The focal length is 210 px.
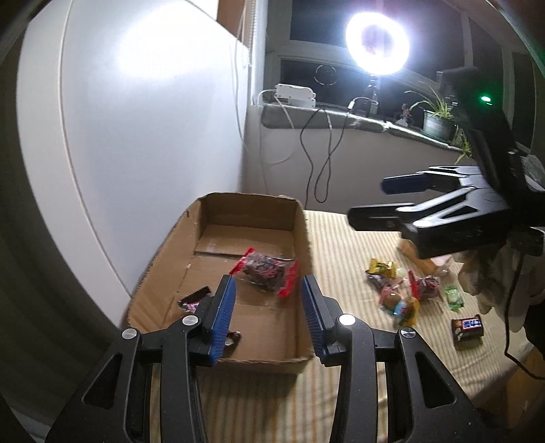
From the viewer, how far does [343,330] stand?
0.071 metres

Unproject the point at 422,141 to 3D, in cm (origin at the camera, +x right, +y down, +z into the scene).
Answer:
(56.1, -30.6, 56.1)

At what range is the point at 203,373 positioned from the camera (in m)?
0.161

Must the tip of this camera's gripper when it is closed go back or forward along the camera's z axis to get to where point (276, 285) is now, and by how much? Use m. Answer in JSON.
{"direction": "forward", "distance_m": 0.116}

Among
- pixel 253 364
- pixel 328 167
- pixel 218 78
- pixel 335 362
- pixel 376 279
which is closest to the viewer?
pixel 335 362

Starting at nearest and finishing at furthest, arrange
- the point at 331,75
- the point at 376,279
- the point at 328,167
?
the point at 376,279 < the point at 328,167 < the point at 331,75

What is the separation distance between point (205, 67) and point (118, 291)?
1.126 feet

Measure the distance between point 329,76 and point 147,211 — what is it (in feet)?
5.222

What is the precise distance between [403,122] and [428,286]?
126.5 centimetres

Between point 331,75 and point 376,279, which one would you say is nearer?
point 376,279

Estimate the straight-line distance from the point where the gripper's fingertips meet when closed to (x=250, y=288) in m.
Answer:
0.133

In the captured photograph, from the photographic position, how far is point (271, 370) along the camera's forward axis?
0.145 metres

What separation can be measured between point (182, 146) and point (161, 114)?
6.7cm

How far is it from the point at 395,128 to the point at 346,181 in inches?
10.52

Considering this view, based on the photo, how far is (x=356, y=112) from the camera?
0.638 meters

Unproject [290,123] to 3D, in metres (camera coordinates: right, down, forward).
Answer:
(0.069, -0.325, 0.605)

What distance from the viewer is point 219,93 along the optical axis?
1.159 ft

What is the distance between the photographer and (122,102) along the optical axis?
0.406 ft

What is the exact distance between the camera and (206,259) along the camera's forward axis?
0.292m

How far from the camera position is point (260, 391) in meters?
0.152

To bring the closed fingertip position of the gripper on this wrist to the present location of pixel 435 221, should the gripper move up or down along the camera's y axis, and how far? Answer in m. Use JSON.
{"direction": "up", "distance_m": 0.037}

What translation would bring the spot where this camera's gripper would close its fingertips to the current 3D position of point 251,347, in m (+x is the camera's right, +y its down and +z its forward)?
(-0.017, 0.090, 0.059)

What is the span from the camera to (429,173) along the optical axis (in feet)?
0.470

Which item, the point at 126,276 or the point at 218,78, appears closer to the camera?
the point at 126,276

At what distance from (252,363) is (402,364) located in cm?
11.2

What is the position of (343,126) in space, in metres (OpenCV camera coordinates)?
(0.242, -0.319, 0.586)

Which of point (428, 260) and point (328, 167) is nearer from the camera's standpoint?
point (428, 260)
